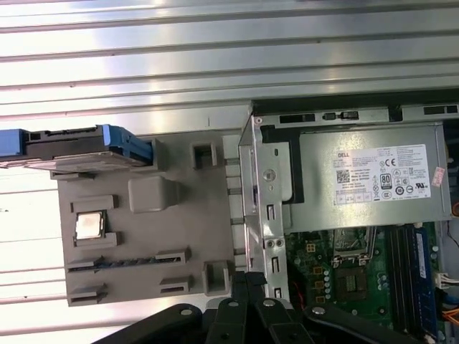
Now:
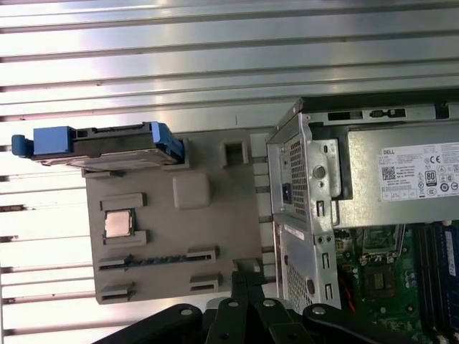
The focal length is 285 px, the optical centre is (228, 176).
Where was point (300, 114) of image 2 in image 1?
[252, 117]
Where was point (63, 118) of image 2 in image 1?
[36, 120]
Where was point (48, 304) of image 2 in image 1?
[21, 306]
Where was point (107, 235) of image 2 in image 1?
[78, 237]
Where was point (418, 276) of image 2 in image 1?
[390, 278]
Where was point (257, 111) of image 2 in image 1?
[230, 112]
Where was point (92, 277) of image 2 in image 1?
[64, 279]
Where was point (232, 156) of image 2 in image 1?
[202, 158]
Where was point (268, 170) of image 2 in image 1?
[240, 171]
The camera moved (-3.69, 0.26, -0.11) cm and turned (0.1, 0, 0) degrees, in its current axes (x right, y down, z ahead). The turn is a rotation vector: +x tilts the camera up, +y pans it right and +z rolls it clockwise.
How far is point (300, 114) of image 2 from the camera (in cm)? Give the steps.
Match in image 1: (252, 117)
Lens distortion: small
Corrected for the turn = (252, 117) rotated by (-0.1, 0, 0) degrees = (252, 118)
Parallax in x = 252 − 300 = -48 px
Pixels from centre = 252 − 228 = 24 px
Depth = (focal length × move right − pixels from centre × move ahead) / parallax = (285 × (-3.69) − 24 × (-0.11)) / (-48) = (-1051.65 − (-2.64)) / (-48) = -1049.01 / (-48) = 21.9 cm
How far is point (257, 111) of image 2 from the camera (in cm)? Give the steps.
Match in image 1: (230, 112)
Lens distortion: small
Corrected for the turn = (230, 112) rotated by (-0.1, 0, 0) degrees = (230, 113)
Parallax in x = 230 − 257 = -27 px
Pixels from centre = 230 − 228 = 2 px
Depth = (focal length × move right − pixels from centre × move ahead) / parallax = (285 × (-3.69) − 2 × (-0.11)) / (-27) = (-1051.65 − (-0.22)) / (-27) = -1051.43 / (-27) = 38.9 cm
